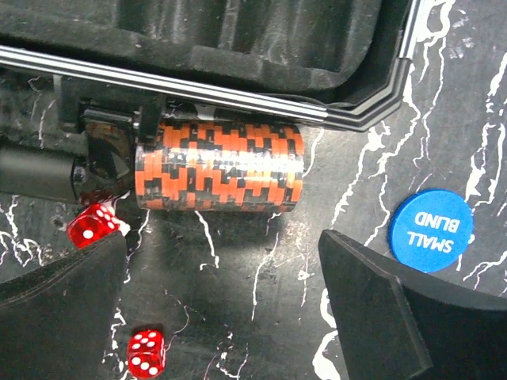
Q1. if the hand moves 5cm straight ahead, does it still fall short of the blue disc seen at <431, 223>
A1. no

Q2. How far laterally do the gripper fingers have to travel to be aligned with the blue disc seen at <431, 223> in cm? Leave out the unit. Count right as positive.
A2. +12

